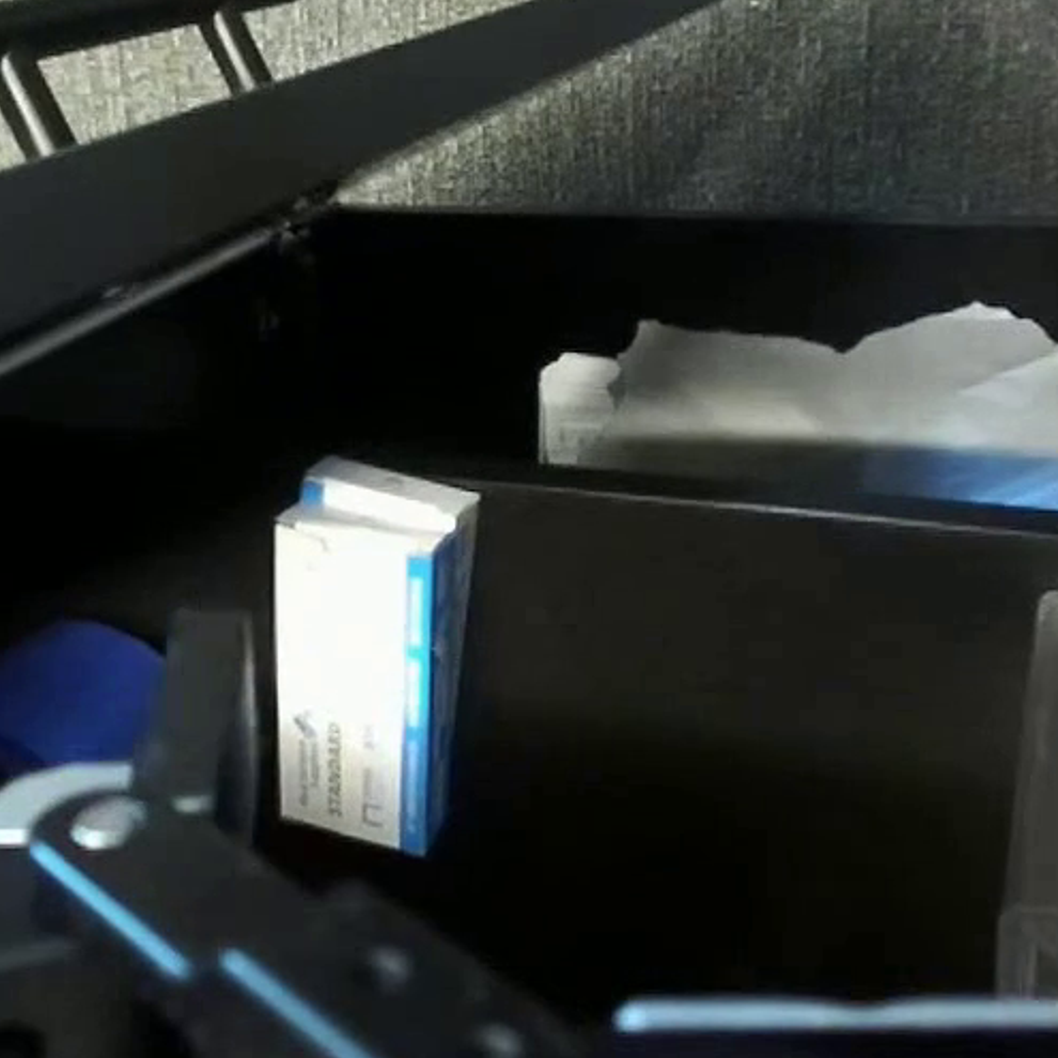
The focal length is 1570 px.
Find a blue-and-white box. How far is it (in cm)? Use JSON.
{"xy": [349, 678], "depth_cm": 51.7}
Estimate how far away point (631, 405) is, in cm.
82.5
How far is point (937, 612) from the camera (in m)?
0.46
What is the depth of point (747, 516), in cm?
47.5
